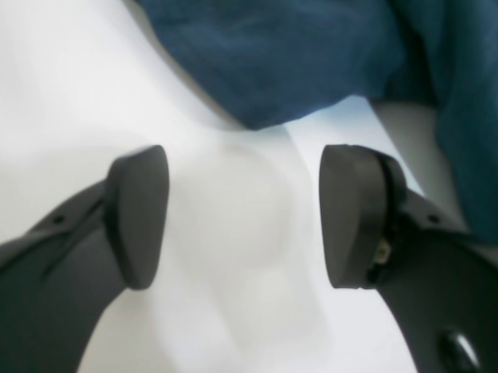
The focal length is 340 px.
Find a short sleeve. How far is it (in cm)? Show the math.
Position in the image: (270, 41)
Opposite edges: (163, 45), (402, 45)
Size in the image = 402 − 163 = 239 px
Physical size ≈ 9.1 cm
Depth = focal length × physical size / size in the image = 340 × 9.1 / 239 = 12.9 cm
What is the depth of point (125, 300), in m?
0.108
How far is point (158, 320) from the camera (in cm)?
10.8
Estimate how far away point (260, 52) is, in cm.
12.0
